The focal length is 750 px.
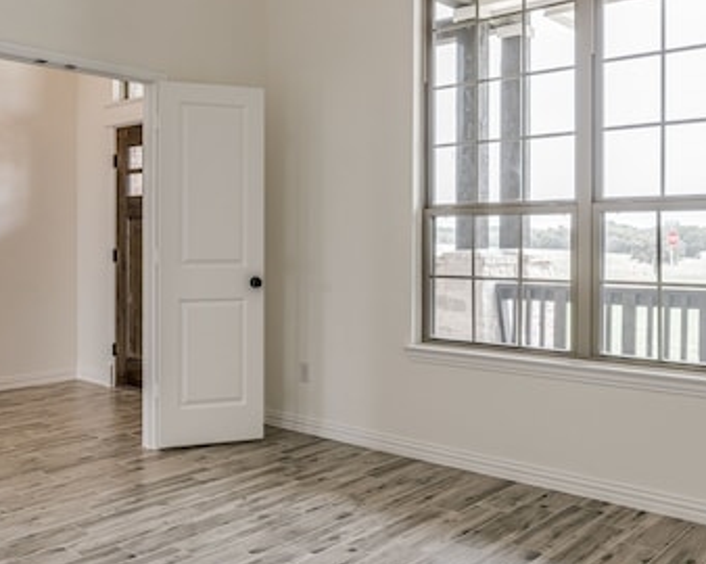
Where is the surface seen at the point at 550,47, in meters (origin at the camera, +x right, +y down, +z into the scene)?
(1.00, -1.21, 3.92)

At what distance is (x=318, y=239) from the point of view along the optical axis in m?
4.73

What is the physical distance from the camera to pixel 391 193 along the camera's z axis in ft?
14.4

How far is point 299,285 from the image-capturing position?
4847 millimetres

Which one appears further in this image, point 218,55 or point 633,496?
point 218,55

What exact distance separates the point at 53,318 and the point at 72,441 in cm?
208

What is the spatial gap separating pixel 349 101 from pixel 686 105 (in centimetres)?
185

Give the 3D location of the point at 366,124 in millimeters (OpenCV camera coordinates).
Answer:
(70, -946, 4465)

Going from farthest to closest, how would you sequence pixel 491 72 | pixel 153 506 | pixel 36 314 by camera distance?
pixel 36 314 > pixel 491 72 > pixel 153 506

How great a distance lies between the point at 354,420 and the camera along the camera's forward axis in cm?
463

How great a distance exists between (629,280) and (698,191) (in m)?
0.51

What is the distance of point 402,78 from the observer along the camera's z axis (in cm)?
431

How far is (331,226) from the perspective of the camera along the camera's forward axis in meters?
4.66

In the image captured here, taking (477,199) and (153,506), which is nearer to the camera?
(153,506)

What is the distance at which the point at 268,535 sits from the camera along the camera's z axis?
3118 mm

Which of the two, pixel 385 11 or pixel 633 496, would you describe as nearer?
pixel 633 496

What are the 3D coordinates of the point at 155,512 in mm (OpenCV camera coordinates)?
(-895, 1036, 3324)

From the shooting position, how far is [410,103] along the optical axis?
4287mm

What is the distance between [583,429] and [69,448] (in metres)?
2.83

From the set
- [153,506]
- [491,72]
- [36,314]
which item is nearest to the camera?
[153,506]

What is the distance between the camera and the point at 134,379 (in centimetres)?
612

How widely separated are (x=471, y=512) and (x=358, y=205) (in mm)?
1898

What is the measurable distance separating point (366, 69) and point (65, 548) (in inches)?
120
